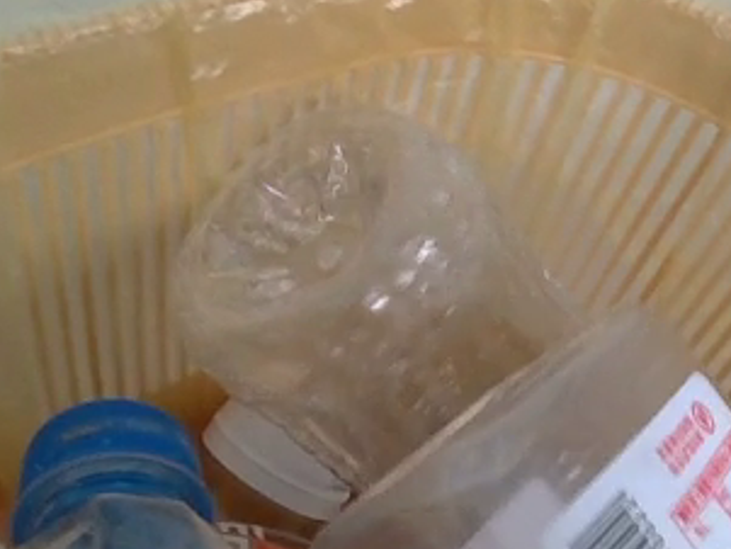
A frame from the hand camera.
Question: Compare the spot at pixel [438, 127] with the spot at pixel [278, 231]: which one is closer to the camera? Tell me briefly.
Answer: The spot at pixel [278, 231] is in front.

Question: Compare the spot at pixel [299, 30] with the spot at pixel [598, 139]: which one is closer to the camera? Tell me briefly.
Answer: The spot at pixel [299, 30] is in front.

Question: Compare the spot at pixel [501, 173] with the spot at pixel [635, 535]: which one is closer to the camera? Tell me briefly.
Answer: The spot at pixel [635, 535] is in front.

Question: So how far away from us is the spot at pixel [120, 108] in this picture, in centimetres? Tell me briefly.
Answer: It's roughly 17.2 cm from the lens.

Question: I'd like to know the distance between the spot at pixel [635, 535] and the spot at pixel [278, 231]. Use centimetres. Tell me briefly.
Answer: Best guess: 8.4 cm.

